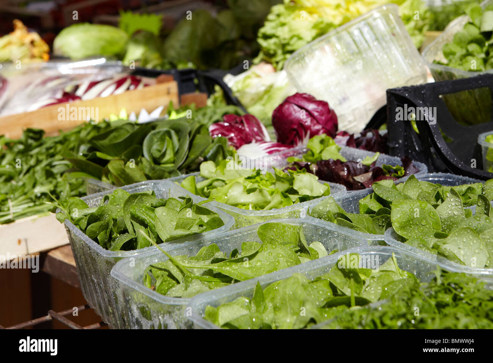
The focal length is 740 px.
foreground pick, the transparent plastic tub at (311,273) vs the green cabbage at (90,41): The transparent plastic tub.
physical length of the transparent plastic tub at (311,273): 17 cm.
